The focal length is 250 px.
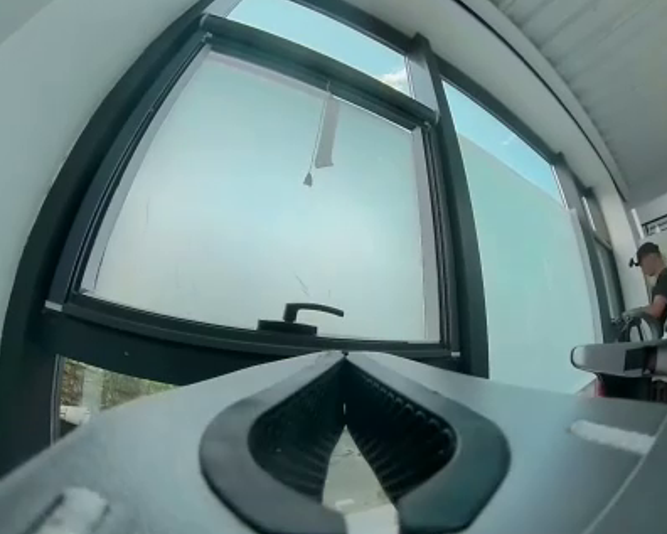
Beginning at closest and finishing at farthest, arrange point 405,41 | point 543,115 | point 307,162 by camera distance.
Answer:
1. point 307,162
2. point 405,41
3. point 543,115

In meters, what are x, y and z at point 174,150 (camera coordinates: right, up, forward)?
(-0.357, 0.248, 0.472)

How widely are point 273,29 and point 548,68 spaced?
5.437 ft

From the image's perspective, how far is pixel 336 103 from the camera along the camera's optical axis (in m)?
0.697

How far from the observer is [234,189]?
20.36 inches

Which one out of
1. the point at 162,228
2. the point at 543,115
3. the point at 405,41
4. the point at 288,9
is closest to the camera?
the point at 162,228

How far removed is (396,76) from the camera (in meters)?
0.946

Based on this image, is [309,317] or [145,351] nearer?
[145,351]

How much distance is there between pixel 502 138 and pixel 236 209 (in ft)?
5.147

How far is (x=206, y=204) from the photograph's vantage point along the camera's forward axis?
1.592ft

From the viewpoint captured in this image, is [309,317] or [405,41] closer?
[309,317]

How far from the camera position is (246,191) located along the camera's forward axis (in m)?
0.528

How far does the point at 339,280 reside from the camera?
578 millimetres

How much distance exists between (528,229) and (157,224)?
1441mm

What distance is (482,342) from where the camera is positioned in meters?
0.588

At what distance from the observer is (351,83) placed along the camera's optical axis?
644 mm

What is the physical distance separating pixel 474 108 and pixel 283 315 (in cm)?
150.3

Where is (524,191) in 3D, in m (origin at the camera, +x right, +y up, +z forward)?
(1.060, 0.390, 1.156)

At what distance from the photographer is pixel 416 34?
37.35 inches

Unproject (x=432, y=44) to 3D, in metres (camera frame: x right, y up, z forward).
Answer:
(0.533, 1.174, 0.990)

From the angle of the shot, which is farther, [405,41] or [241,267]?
[405,41]

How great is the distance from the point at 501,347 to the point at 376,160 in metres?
0.746

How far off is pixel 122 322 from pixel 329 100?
775mm
